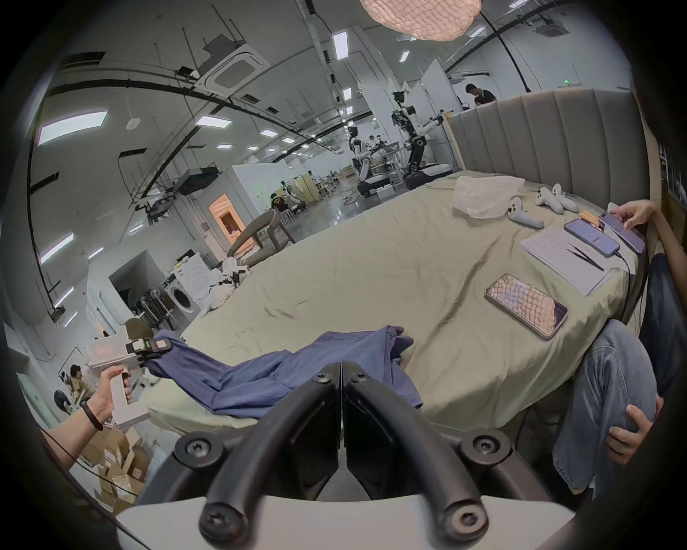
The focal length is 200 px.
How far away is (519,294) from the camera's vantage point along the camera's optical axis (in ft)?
0.86

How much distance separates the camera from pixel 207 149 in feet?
17.93

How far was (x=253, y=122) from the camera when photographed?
565.5 centimetres

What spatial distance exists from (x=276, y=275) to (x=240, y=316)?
0.879ft

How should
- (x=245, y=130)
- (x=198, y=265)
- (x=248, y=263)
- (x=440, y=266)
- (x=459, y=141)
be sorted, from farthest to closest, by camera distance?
(x=245, y=130), (x=198, y=265), (x=248, y=263), (x=459, y=141), (x=440, y=266)

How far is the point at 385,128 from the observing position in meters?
4.80

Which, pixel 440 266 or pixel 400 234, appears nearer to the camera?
pixel 440 266

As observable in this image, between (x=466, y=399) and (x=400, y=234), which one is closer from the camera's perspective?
(x=466, y=399)

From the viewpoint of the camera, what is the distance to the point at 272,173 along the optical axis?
709.7cm

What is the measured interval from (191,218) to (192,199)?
0.85m

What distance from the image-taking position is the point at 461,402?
0.670 feet

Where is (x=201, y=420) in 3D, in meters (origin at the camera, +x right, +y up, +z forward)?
(-0.344, -0.353, 0.329)

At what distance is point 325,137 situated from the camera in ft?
21.81

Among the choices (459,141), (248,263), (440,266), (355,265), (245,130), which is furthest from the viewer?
(245,130)

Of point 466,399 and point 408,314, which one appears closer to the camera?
point 466,399

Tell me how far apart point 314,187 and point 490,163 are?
283.29 inches

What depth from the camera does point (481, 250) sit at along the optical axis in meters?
0.41

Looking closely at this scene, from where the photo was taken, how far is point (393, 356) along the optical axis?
0.950 feet

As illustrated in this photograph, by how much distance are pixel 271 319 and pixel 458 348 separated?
525 mm

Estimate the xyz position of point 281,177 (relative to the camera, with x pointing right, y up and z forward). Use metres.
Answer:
(-2.452, 3.836, 7.171)

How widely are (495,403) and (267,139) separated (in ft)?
29.30

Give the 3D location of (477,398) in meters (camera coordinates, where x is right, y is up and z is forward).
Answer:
(0.179, -0.164, 0.200)

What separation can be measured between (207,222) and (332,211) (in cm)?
561.4
